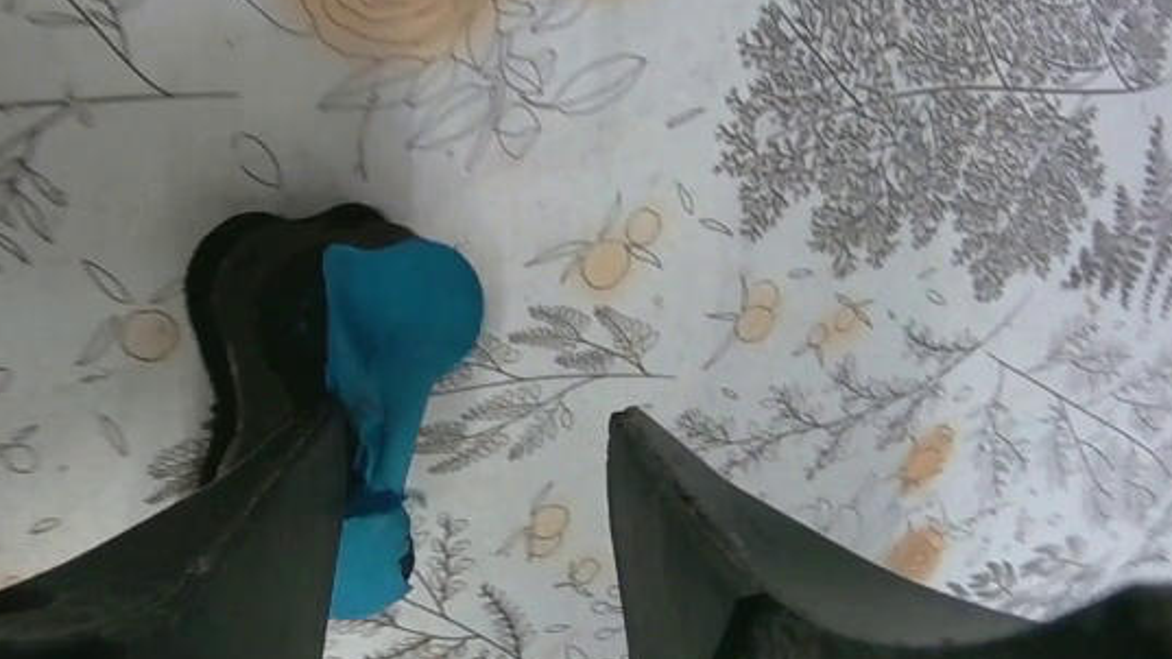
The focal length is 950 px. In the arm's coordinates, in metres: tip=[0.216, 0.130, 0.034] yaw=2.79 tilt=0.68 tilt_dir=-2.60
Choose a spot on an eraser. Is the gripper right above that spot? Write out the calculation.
Eraser: at (396, 328)
Where the gripper would land: (439, 393)
Error right in the picture ≈ -0.008 m
Error up in the picture ≈ 0.012 m
Picture right, in the arm's axes = (cos(yaw), sin(yaw)) = (cos(2.79), sin(2.79)) = (-0.939, 0.344)
Picture up, in the arm's axes = (-sin(yaw), cos(yaw)) = (-0.344, -0.939)
Move = error right * picture right + error up * picture up = -0.008 * (-0.939, 0.344) + 0.012 * (-0.344, -0.939) = (0.003, -0.014) m
Goal = tip + move = (0.216, 0.130) + (0.003, -0.014) = (0.219, 0.116) m
Distance to move = sqrt(0.003^2 + (-0.014)^2) = 0.014 m
Lined up (within 0.02 m)? 0.014 < 0.02, so yes
